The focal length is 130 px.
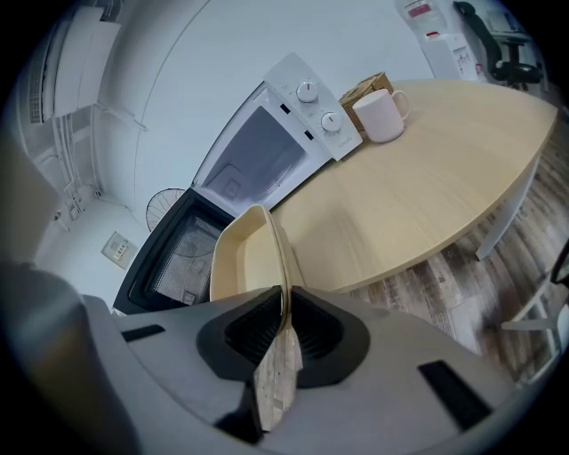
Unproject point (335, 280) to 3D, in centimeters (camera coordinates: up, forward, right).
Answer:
(-8.0, 17.9, 7.1)

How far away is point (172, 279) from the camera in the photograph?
0.25 metres

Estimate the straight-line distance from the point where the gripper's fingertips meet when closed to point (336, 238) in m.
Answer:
0.15

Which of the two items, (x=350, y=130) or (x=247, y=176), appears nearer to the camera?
(x=350, y=130)

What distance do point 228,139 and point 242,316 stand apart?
1.233 ft

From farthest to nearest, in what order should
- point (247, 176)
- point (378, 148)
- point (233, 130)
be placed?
point (247, 176) → point (233, 130) → point (378, 148)

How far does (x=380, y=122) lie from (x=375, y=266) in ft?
0.94

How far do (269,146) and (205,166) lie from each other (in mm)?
194

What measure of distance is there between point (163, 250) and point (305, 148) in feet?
1.43

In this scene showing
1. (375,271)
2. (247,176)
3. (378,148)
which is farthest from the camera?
(247,176)

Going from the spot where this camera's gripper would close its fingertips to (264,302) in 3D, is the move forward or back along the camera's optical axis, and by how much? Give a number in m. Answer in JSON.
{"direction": "back", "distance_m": 0.023}

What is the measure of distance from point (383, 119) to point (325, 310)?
34.7 cm

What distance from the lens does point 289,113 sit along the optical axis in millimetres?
263

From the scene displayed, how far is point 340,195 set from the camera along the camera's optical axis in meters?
0.27

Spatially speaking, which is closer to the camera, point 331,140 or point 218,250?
point 218,250

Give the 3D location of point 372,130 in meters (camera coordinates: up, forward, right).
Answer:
(0.212, 0.235, 0.193)

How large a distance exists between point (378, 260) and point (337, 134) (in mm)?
279

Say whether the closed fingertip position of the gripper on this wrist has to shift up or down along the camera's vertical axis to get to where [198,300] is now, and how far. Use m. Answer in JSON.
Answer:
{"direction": "down", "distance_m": 0.132}

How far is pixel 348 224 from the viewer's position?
21.5 cm

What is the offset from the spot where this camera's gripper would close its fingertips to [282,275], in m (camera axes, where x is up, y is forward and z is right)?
(0.009, 0.004, 0.004)

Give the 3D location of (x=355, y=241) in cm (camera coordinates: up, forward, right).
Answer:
(-2.5, 19.0, 10.5)

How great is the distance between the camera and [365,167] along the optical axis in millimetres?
249

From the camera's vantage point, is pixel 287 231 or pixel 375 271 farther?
pixel 287 231

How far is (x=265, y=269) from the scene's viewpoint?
178 millimetres

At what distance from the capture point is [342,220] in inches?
9.00

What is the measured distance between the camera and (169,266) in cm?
25.5

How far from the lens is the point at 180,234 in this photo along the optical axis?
0.31 metres
